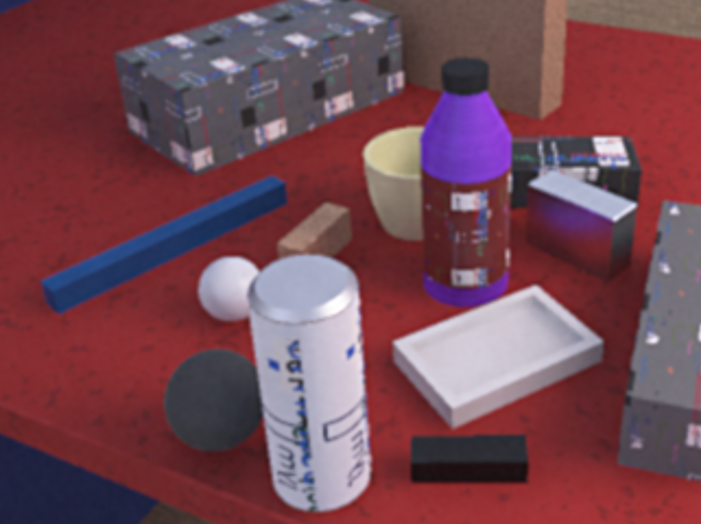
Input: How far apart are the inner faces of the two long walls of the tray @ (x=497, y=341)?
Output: 5.5cm
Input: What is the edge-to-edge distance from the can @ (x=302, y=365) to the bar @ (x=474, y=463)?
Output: 2.2cm
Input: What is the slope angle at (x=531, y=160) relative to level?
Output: 3 deg
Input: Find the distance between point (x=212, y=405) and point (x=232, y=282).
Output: 12.3cm
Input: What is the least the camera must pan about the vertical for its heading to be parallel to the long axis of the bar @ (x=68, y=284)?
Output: 51 deg
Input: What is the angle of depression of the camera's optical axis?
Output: 35 deg
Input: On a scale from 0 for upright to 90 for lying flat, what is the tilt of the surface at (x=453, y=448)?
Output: 90 deg
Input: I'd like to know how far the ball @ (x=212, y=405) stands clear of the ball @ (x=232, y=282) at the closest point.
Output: 6.5cm
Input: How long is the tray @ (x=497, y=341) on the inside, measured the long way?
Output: 9.6cm
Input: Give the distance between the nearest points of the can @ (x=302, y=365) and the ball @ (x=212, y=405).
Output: 1.5cm
